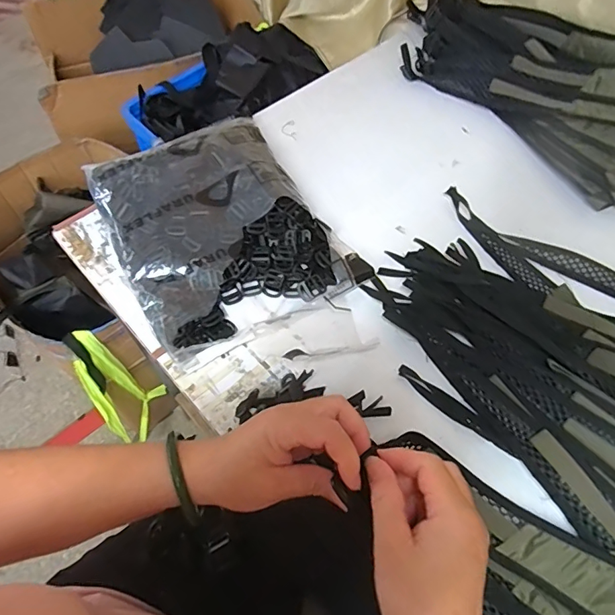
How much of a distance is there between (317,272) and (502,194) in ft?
1.085

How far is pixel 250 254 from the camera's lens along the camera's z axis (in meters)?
0.615

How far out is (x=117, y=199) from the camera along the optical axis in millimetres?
625

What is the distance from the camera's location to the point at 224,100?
105.8 centimetres

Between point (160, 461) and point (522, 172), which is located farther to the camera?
point (522, 172)

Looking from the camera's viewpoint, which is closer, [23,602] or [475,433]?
[23,602]

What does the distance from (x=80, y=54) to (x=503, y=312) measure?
1.429 metres

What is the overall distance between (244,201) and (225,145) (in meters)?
0.096

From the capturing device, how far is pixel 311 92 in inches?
32.91

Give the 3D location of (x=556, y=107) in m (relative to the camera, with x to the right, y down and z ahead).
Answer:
(0.393, -0.316, 0.742)

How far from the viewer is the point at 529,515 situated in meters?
0.463

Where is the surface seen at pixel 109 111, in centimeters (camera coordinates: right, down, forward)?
(-49.4, -49.1, 117.2)

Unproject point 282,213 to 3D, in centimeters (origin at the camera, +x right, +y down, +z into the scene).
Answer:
(-3.3, -12.6, 63.1)

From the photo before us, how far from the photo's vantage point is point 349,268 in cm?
59.7

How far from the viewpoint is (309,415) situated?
33.2 centimetres

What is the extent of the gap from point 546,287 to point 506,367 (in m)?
0.142

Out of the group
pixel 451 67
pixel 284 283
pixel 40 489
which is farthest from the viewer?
pixel 451 67

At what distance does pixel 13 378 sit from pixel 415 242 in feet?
3.930

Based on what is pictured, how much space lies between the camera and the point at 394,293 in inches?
24.01

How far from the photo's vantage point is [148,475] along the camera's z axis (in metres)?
0.336

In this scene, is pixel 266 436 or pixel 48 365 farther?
pixel 48 365

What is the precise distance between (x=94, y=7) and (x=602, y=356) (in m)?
1.491

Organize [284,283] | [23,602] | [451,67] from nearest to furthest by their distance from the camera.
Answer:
[23,602] < [284,283] < [451,67]
